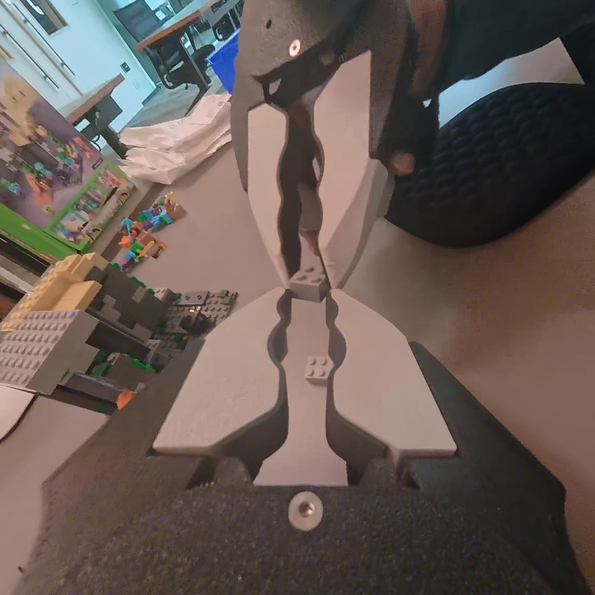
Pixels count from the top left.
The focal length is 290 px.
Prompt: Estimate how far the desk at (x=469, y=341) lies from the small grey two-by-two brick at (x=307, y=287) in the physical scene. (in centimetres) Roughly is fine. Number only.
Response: 11

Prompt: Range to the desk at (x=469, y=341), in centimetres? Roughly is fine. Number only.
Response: 17

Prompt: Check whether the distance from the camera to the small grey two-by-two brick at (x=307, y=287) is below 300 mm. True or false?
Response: true

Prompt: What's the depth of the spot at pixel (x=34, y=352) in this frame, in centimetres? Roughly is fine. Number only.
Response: 17

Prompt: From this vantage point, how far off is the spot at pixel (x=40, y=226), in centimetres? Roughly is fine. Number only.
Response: 46

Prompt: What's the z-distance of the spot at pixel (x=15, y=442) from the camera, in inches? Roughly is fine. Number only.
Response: 11

